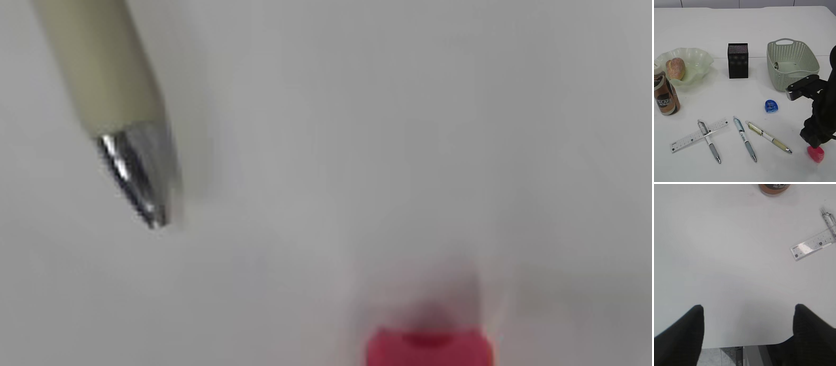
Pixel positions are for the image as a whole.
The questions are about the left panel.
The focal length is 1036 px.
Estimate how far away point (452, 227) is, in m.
0.172
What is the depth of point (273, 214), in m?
0.171
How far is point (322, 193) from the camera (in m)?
0.170
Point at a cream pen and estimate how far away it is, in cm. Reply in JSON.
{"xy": [82, 20], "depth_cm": 15.1}
